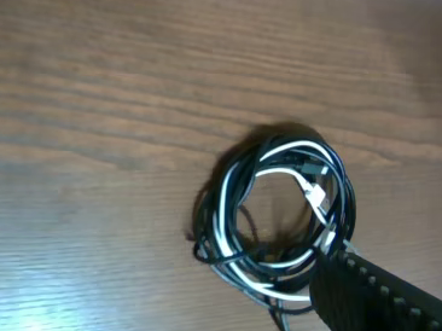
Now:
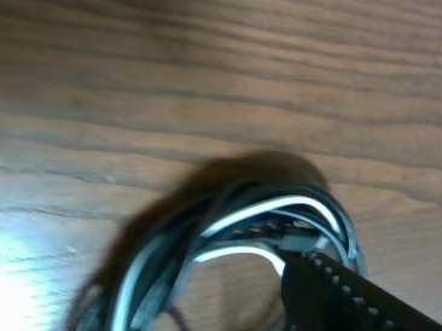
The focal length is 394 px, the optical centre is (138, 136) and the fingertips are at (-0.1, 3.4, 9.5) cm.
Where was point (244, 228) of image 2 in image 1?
[280, 158]
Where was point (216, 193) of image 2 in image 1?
[263, 141]
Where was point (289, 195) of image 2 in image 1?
[301, 140]
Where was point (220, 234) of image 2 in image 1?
[268, 159]
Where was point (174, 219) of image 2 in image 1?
[242, 154]
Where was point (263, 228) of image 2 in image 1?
[292, 160]
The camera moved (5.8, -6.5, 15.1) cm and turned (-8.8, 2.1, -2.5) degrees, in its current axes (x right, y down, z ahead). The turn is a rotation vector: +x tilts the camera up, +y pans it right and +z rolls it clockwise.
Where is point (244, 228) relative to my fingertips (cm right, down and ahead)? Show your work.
Same point in image 1: (280, 158)
Lens distortion: small
Without the rotation = (280, 158) rotated by (8.8, -2.1, 2.5) degrees = (264, 103)
Disparity in y = 103 - 228 = -125 px
Pixels from centre = 103 - 136 = -33 px
Depth = (focal length * move down - pixels from centre * move ahead) / disparity = (394 * (-6.5) - (-33) * 15.1) / (-125) = (-2561 - (-498.3)) / (-125) = -2062.7 / (-125) = 16.5 cm
Right of the camera = (x - centre x) * depth / focal length = (244 - 138) * 16.5 / 394 = 4.4 cm
Down from the camera = (y - centre y) * depth / focal length = (228 - 136) * 16.5 / 394 = 3.9 cm
From the fingertips = (right, down, depth) - fingertips = (4.4, 3.9, 16.5) - (-0.1, 3.4, 9.5) = (4.5, 0.5, 7.0) cm
Would the fingertips close on that exact spot? no
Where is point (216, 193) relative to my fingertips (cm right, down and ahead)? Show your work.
Same point in image 1: (263, 141)
Lens distortion: small
Without the rotation = (263, 141) rotated by (8.8, -2.1, 2.5) degrees = (249, 86)
Disparity in y = 86 - 193 = -107 px
Pixels from centre = 86 - 136 = -50 px
Depth = (focal length * move down - pixels from centre * move ahead) / disparity = (394 * (-6.5) - (-50) * 15.1) / (-107) = (-2561 - (-755)) / (-107) = -1806 / (-107) = 16.9 cm
Right of the camera = (x - centre x) * depth / focal length = (216 - 138) * 16.9 / 394 = 3.3 cm
Down from the camera = (y - centre y) * depth / focal length = (193 - 136) * 16.9 / 394 = 2.4 cm
From the fingertips = (right, down, depth) - fingertips = (3.3, 2.4, 16.9) - (-0.1, 3.4, 9.5) = (3.4, -1.0, 7.4) cm
Would the fingertips close on that exact spot? no
